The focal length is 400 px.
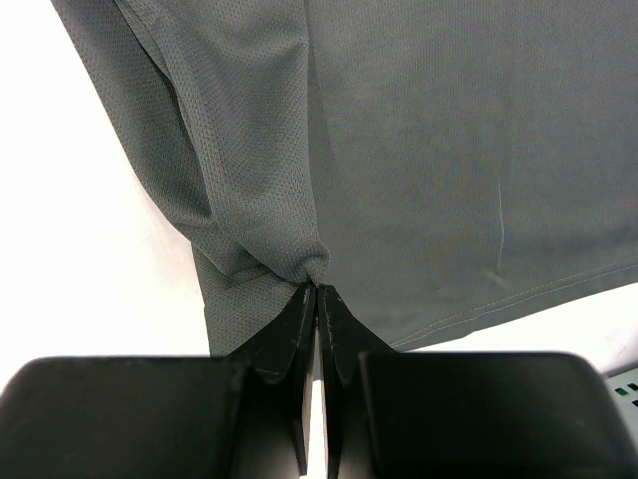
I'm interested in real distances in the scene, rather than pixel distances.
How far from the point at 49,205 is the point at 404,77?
0.156 meters

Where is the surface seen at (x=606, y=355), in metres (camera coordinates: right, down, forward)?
(0.220, 0.089, 0.301)

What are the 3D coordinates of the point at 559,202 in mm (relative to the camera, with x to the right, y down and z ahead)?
(133, -21, 218)

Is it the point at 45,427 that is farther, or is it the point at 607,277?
the point at 607,277

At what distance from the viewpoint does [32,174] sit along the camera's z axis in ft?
0.493

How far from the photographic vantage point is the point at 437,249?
0.700 feet

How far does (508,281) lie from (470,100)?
0.116 meters

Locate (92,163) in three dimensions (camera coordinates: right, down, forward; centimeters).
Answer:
(-9.0, -3.0, 15.4)

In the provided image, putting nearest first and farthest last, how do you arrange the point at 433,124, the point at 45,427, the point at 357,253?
the point at 45,427
the point at 433,124
the point at 357,253

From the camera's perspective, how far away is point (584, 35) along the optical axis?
17.5 centimetres

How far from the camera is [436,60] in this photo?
0.165 metres

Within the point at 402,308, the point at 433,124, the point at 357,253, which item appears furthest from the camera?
the point at 402,308

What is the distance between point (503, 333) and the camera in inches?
10.21

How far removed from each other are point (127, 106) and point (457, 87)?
136mm

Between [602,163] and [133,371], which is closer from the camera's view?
[133,371]

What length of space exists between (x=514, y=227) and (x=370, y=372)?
0.208 meters

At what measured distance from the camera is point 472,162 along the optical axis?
0.633 feet

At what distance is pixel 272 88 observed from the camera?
0.151 metres

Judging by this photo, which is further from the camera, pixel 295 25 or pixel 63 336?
pixel 63 336

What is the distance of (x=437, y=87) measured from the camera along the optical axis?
0.560ft

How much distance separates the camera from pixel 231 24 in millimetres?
139

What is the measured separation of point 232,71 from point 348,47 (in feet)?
0.153

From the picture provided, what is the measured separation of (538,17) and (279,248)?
0.147 meters
